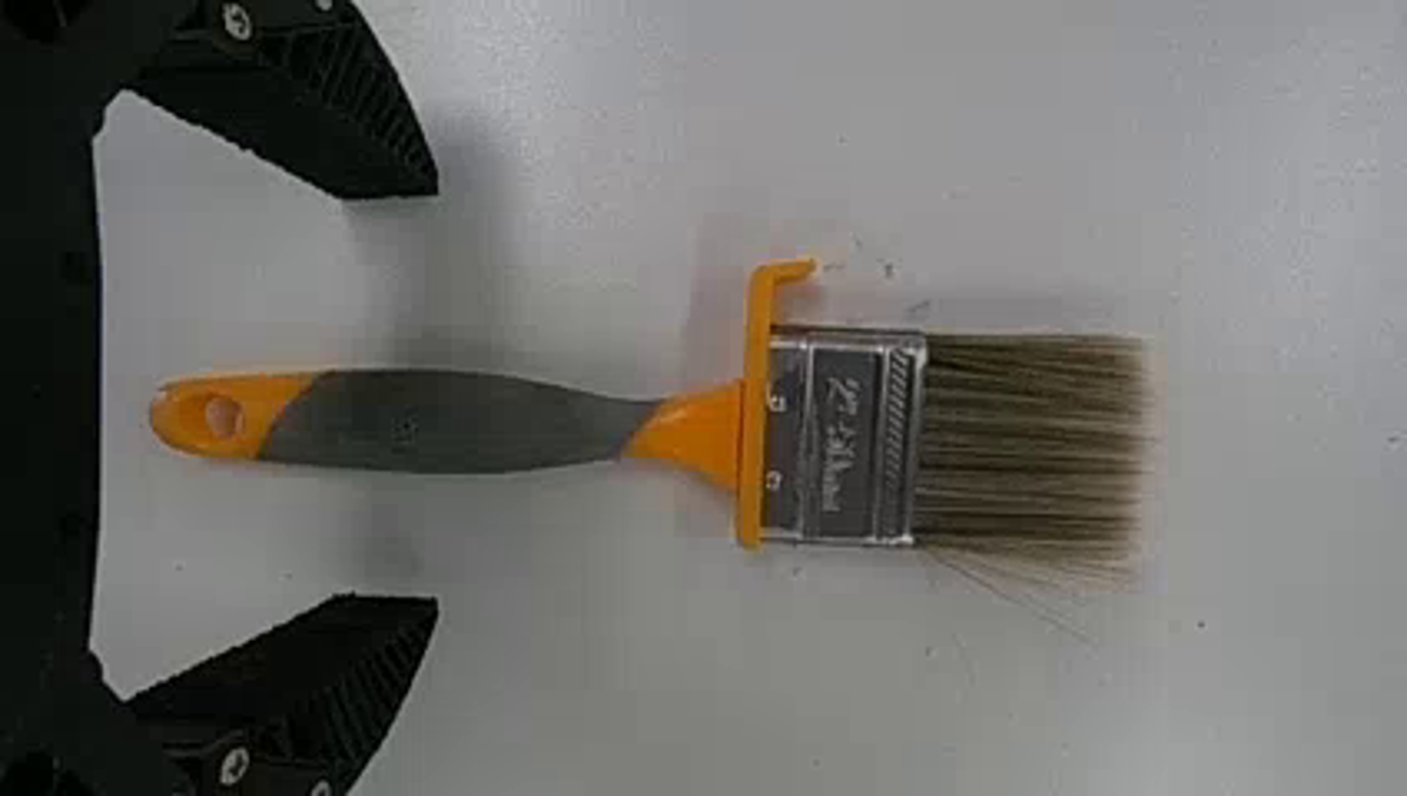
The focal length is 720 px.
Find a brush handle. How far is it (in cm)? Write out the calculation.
Position in the image: (403, 422)
Opposite edges: (154, 421), (648, 421)
Size in the image = 648 - 154 = 494 px
Actual size ≈ 11.2 cm
Distance from the camera = focal length × actual size / size in the image = 720 × 11.2 / 494 = 16.3 cm
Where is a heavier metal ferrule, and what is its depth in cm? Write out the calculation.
Position in the image: (847, 373)
Opposite edges: (838, 543), (849, 328)
Size in the image = √((849 - 838)² + (543 - 328)²) = 215 px
Actual size ≈ 4.8 cm
Distance from the camera = focal length × actual size / size in the image = 720 × 4.8 / 215 = 16.1 cm
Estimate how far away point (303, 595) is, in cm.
17.9
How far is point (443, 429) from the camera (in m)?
0.161
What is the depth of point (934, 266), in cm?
16.9
